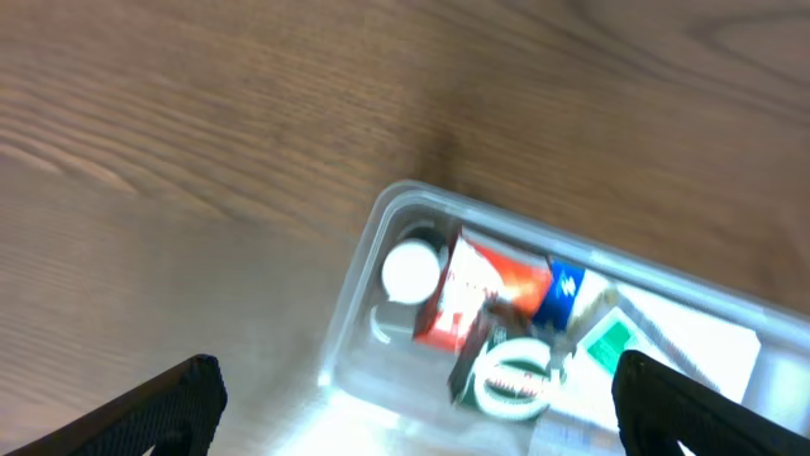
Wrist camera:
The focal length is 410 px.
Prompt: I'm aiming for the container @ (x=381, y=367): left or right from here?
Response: Left.

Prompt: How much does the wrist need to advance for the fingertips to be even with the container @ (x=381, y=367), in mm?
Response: 174 mm.

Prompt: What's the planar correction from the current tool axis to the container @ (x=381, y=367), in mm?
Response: 21 mm left / 171 mm down.

